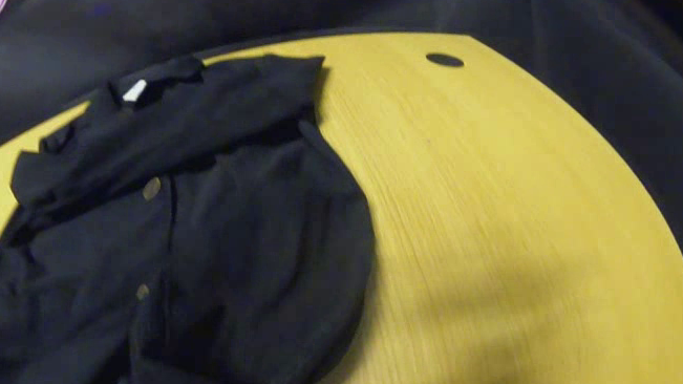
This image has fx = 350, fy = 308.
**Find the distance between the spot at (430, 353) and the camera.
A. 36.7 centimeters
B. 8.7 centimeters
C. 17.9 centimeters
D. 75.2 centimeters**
C

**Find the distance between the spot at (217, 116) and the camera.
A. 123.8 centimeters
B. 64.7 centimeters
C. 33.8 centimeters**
C

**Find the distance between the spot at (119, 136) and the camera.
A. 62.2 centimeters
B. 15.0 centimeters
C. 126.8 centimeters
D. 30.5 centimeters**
D

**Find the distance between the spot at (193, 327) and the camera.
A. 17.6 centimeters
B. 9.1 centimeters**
A

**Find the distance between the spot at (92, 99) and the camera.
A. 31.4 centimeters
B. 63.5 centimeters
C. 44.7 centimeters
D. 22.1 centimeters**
C

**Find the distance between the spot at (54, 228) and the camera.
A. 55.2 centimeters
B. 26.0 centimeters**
B

